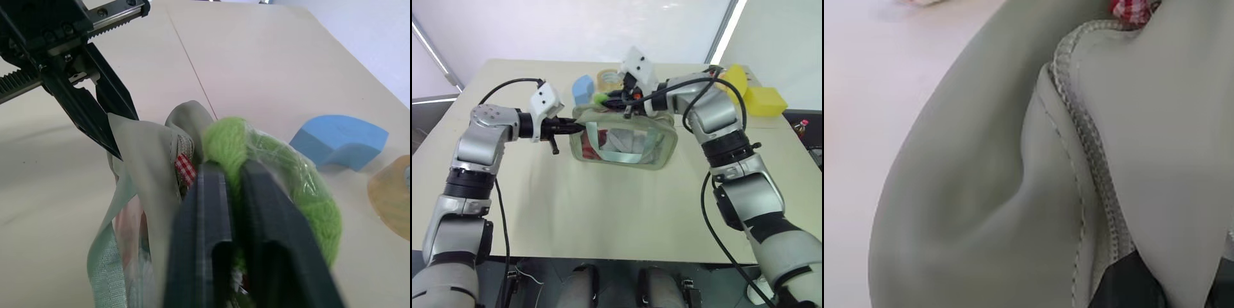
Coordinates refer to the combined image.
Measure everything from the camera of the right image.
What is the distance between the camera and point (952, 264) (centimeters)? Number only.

9.8

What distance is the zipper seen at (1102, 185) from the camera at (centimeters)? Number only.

9.2

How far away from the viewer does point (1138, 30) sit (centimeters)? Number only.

9.8

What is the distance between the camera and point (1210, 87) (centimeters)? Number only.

7.8

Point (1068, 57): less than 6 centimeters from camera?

no

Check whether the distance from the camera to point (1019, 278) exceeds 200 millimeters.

no

